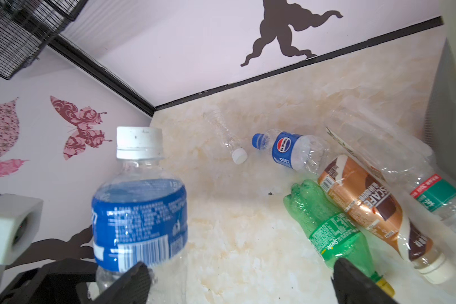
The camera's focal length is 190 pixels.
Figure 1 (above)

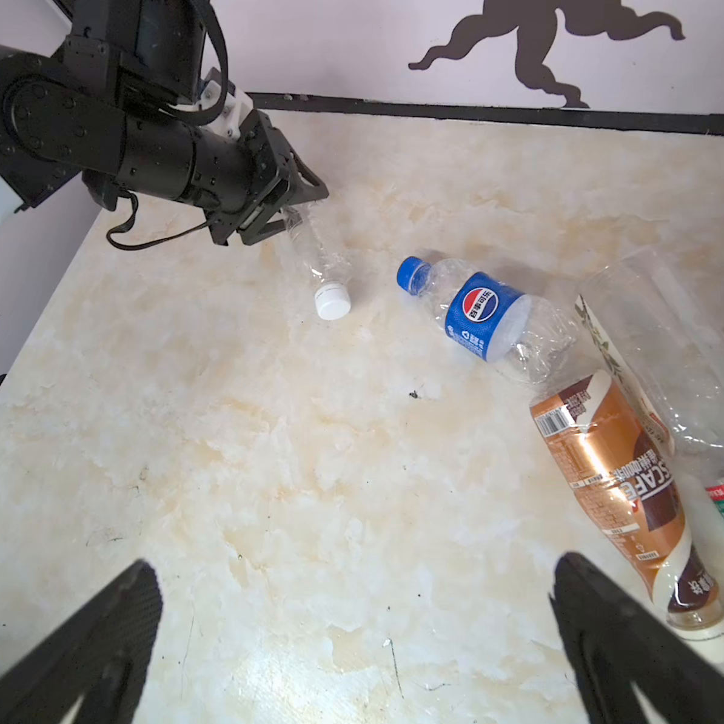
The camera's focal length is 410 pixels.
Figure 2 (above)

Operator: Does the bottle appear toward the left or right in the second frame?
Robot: Right
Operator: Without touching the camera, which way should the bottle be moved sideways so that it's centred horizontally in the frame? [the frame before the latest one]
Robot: Right
